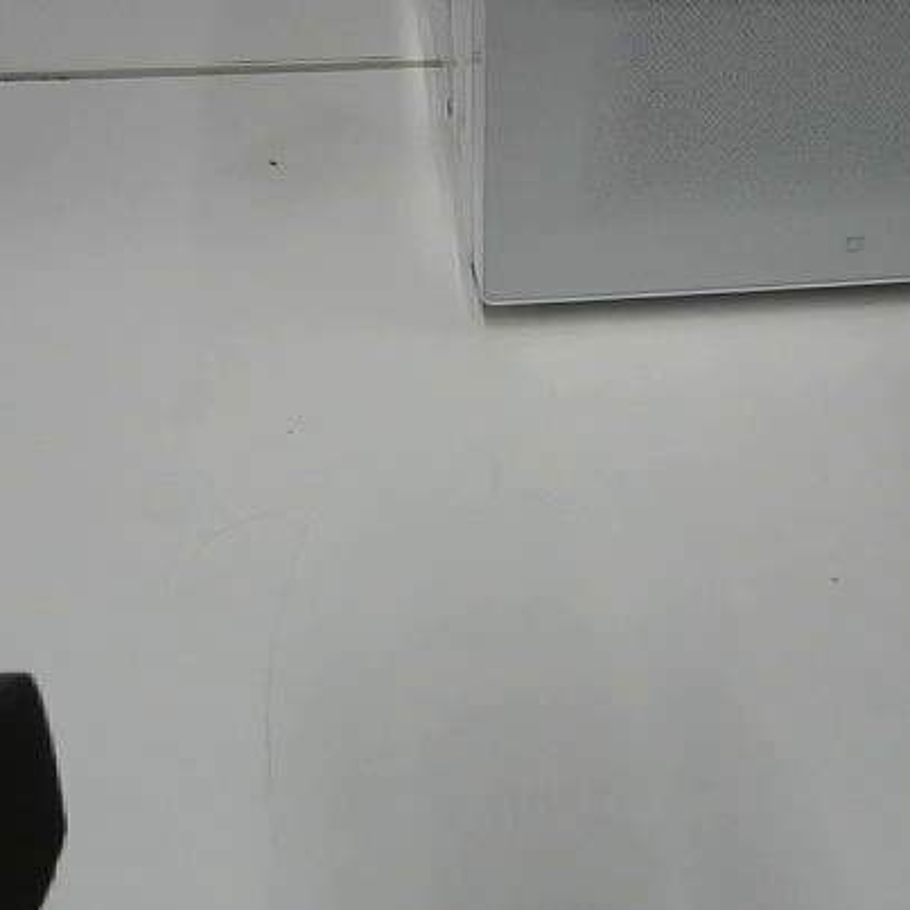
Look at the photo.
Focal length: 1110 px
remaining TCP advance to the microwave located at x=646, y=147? Estimated 0.413 m.
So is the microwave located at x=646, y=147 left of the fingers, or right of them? Right for the microwave located at x=646, y=147.
